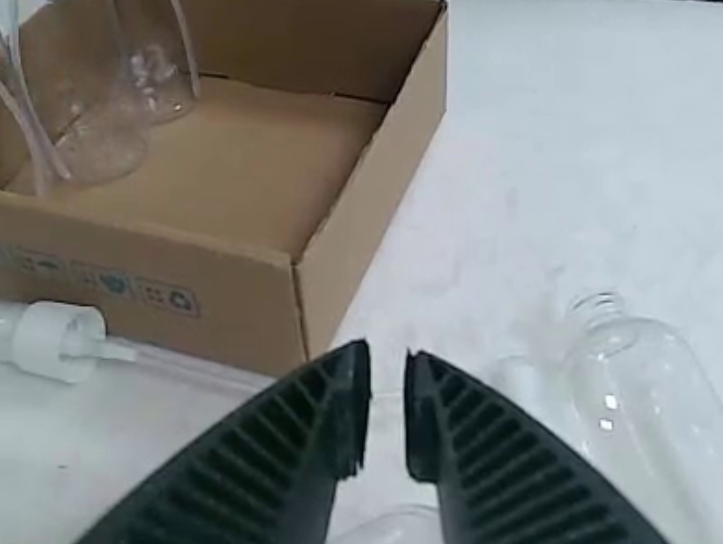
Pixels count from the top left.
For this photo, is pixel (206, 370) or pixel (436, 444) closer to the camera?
pixel (436, 444)
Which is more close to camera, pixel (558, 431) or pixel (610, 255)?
pixel (558, 431)
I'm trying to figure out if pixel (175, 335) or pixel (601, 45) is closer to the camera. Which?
pixel (175, 335)
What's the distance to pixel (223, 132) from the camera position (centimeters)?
34.6 centimeters
